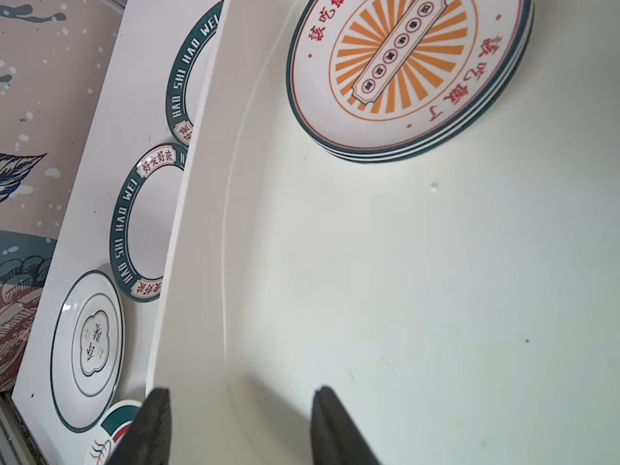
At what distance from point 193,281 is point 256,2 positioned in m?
0.24

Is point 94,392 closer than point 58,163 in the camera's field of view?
Yes

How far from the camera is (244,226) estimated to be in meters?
0.34

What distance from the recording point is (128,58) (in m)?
0.57

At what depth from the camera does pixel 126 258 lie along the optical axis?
1.533ft

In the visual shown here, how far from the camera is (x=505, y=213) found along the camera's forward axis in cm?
26.3

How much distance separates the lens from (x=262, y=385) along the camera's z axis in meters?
0.34

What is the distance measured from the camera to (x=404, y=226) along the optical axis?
0.960 ft

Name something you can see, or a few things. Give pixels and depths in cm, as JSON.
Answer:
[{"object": "orange-sunburst white plates", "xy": [405, 38], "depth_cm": 29.6}]

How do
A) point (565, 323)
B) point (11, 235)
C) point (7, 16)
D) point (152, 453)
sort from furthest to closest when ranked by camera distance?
point (11, 235), point (7, 16), point (565, 323), point (152, 453)

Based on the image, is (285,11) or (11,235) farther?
(11,235)

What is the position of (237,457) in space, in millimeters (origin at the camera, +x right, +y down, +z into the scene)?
(-56, 153, 297)

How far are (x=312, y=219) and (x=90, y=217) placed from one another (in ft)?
1.32

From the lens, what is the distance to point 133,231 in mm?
474

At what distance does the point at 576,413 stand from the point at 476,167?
134 millimetres

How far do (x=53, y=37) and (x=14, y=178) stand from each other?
246mm

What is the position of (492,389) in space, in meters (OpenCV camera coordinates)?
(0.100, 0.081, 0.254)

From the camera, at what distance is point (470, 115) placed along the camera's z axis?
0.26m
